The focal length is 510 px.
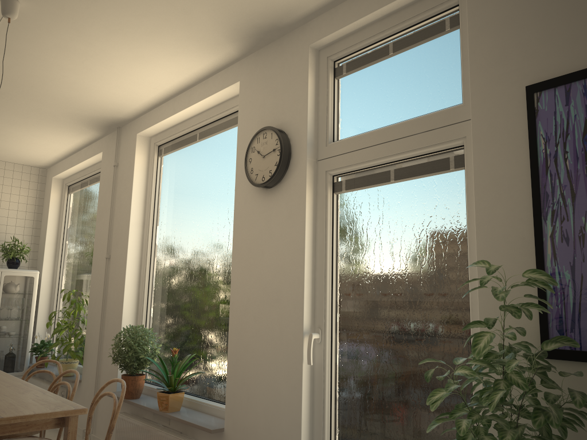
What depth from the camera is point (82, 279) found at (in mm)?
5555

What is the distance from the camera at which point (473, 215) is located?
212cm

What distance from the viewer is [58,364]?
3703 mm

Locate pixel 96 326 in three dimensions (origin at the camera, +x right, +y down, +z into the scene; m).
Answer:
(-1.80, 1.01, 4.66)

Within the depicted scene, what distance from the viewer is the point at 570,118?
179 centimetres

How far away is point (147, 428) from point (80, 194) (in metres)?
3.33

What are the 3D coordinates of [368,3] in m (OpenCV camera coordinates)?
(0.39, -1.10, 2.63)

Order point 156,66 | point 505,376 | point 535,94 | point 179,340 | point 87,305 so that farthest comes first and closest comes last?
1. point 87,305
2. point 179,340
3. point 156,66
4. point 535,94
5. point 505,376

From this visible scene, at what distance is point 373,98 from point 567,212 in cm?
122

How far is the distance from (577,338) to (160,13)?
263cm

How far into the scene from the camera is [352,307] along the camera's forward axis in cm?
259

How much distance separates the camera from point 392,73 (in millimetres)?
2600

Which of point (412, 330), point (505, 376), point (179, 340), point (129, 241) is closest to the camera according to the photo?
point (505, 376)

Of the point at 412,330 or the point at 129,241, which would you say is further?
the point at 129,241

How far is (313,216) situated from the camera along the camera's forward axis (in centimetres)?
281

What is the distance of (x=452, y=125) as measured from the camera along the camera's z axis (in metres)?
2.26

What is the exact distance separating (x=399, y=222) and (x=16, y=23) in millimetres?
2561

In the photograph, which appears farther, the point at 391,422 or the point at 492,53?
the point at 391,422

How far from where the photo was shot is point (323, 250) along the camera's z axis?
2.75m

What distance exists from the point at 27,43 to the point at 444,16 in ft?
8.55

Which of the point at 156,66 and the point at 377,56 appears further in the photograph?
the point at 156,66

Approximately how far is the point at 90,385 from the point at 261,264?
8.50ft

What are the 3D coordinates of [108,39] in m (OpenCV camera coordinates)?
(-1.18, -1.12, 3.22)
